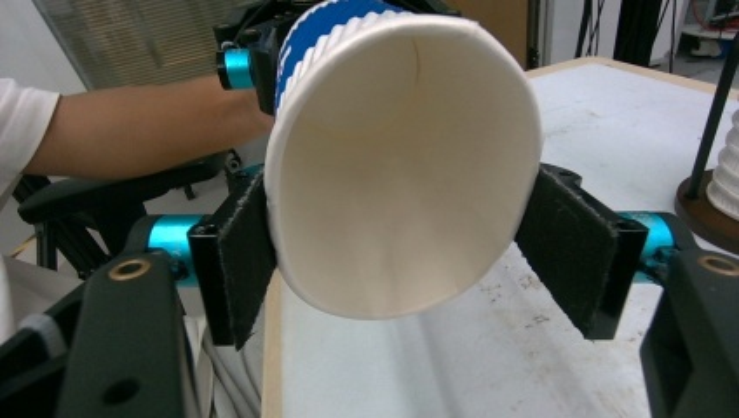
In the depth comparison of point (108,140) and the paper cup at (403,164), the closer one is the paper cup at (403,164).
